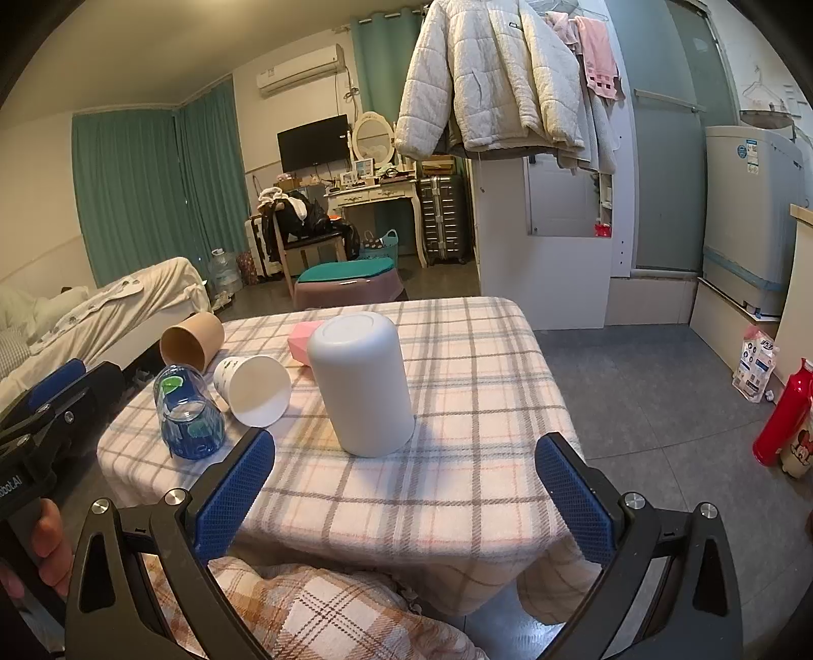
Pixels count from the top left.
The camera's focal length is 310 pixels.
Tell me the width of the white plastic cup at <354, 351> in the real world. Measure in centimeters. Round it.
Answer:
That'd be about 6 centimeters.
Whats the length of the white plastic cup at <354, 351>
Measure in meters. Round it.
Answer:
It's about 0.12 meters long.
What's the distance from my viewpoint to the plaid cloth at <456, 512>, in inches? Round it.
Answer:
Looks like 7 inches.
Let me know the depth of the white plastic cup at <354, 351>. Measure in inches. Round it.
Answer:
Maybe 8 inches.
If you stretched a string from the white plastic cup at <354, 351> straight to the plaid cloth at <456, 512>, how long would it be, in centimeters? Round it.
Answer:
Roughly 13 centimeters in a straight line.
